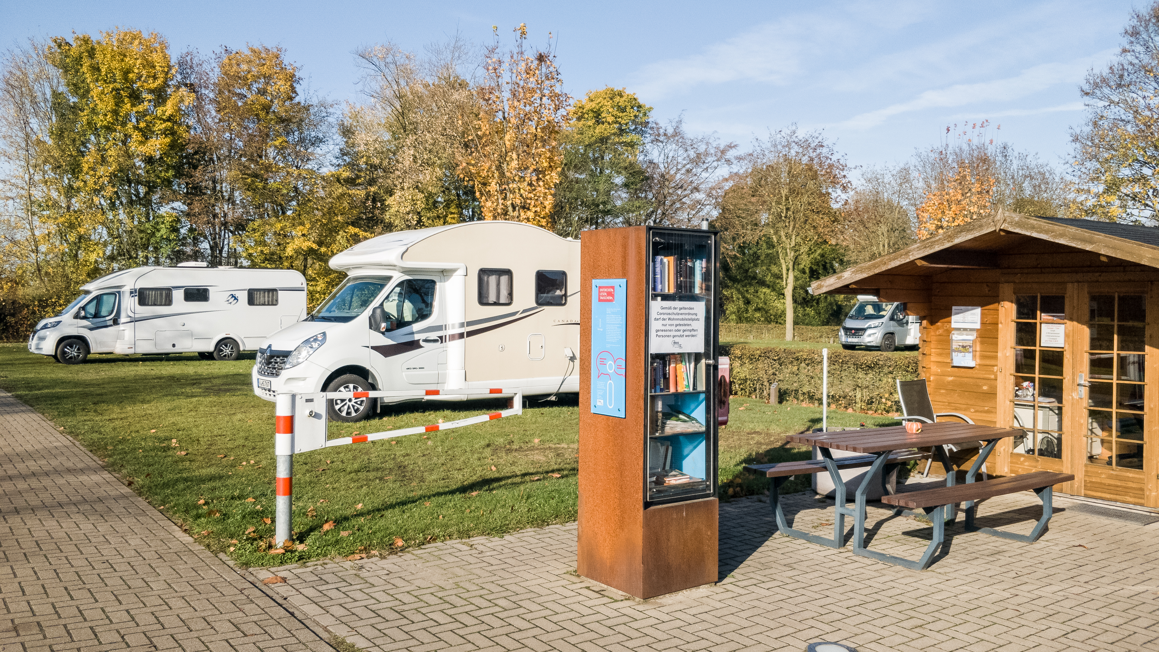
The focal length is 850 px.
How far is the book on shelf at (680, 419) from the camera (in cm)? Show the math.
Endpoints: (657, 427), (704, 426)
Actual size ≈ 29.3 cm
Size in pixels = sqrt((704 - 657)^2 + (427 - 426)^2) = 47 px
Distance from the camera = focal length * actual size / size in pixels = 850 * 29.3 / 47 = 529.9 cm
